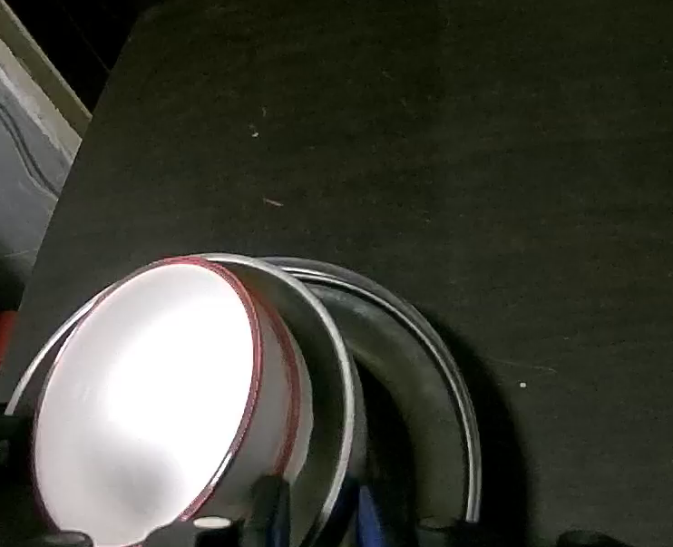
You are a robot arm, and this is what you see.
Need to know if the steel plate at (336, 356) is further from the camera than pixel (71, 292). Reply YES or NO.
NO
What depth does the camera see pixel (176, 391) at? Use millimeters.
158
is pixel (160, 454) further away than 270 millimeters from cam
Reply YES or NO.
NO
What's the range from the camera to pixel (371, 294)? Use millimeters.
206
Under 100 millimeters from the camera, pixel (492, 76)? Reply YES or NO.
NO
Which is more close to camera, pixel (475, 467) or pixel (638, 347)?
pixel (475, 467)
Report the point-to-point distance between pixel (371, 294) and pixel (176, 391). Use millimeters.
72
